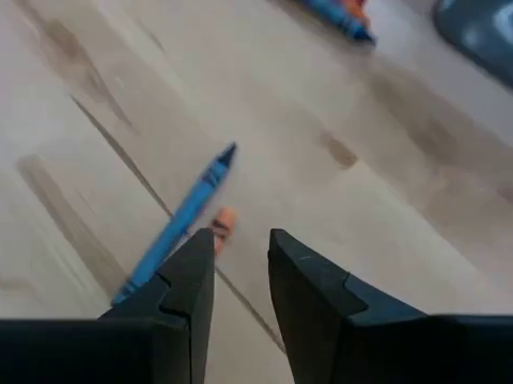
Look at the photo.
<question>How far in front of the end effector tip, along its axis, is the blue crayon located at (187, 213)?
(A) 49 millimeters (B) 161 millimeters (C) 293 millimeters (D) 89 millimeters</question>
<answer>(A)</answer>
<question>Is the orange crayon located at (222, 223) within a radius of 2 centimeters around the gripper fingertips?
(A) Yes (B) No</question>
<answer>(B)</answer>
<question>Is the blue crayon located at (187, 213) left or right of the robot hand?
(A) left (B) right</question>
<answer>(A)</answer>
